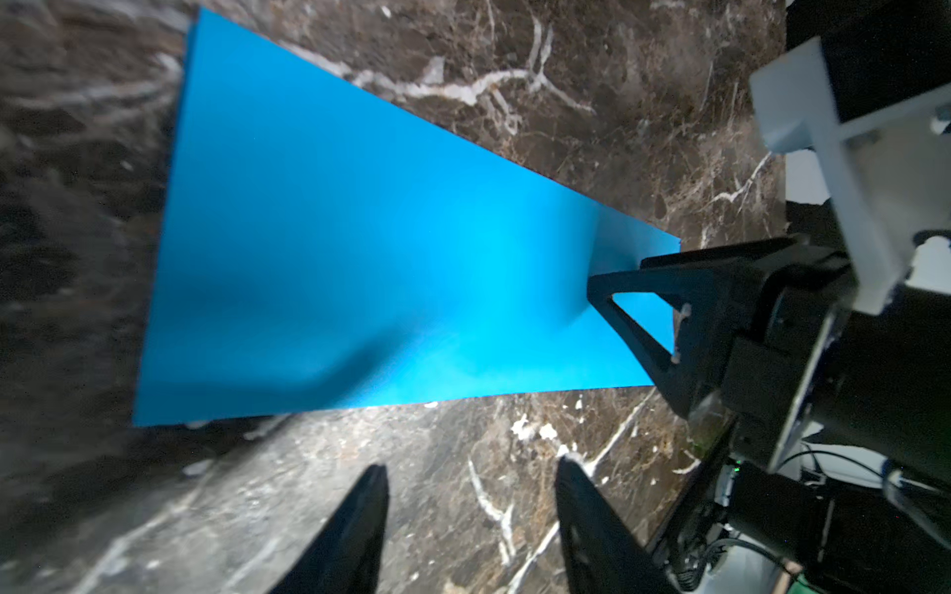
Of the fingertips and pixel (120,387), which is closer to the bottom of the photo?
The fingertips are nearer the bottom of the photo than pixel (120,387).

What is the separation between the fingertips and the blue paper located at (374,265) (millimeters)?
I estimate 74 millimeters.

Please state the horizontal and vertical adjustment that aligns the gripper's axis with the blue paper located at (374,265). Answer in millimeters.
Go 35 millimeters left and 39 millimeters up.

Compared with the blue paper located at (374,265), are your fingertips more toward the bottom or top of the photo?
The fingertips are nearer the bottom of the photo than the blue paper located at (374,265).

